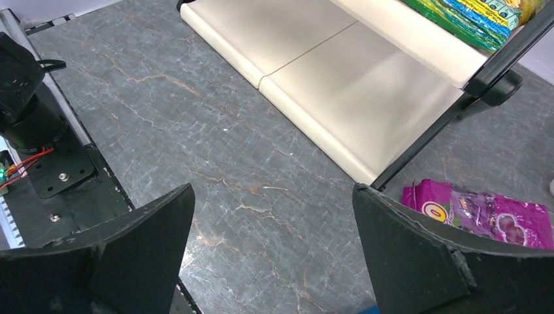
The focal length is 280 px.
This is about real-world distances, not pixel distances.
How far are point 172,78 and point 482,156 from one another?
0.509 metres

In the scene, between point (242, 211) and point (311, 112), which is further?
point (311, 112)

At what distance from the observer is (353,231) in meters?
0.365

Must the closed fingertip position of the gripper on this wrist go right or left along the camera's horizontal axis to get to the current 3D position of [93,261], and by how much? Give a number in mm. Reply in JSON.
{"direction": "left", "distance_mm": 42}

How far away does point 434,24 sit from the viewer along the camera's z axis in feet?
0.682

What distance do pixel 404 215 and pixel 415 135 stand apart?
1.166ft

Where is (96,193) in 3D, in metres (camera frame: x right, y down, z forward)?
(-0.232, 0.046, 0.363)

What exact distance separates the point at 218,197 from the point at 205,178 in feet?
0.108

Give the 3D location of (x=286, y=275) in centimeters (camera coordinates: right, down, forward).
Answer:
(1.3, 13.9, 33.4)

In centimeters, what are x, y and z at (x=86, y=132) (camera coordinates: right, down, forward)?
(-27.5, -3.7, 40.8)

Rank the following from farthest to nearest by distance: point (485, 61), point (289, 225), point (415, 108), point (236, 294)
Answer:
point (415, 108) > point (289, 225) > point (236, 294) > point (485, 61)

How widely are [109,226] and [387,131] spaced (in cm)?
39.3

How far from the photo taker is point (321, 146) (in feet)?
1.343

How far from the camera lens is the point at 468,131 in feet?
1.500

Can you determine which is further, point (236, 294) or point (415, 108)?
point (415, 108)

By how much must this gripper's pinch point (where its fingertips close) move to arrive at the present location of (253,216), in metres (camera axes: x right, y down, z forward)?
(-0.027, 0.058, 0.216)

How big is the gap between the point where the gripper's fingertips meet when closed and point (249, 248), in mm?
220

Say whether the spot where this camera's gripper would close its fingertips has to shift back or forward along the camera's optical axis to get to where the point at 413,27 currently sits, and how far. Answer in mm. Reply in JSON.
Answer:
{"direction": "forward", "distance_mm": 63}

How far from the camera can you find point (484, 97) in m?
0.201

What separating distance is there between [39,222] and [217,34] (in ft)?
1.226

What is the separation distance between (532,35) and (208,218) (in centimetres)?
34.6

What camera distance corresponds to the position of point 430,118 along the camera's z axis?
1.406ft

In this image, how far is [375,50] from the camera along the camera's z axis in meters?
0.494

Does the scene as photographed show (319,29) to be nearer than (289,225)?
No

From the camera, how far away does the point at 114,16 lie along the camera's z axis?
529 mm

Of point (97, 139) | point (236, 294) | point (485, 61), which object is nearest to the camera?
point (485, 61)

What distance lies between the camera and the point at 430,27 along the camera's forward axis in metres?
0.207
